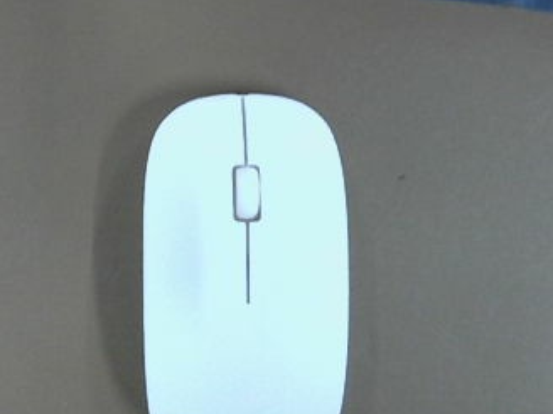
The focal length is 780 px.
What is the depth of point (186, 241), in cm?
22.1
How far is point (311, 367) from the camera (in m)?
0.228
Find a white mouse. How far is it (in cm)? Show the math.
Pixel: (245, 219)
Edges: (144, 281), (348, 281)
Span in the image = 348 − 144 = 204 px
Actual span ≈ 5.8 cm
Depth = focal length × actual span / span in the image = 780 × 5.8 / 204 = 22.2 cm
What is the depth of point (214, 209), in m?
0.221
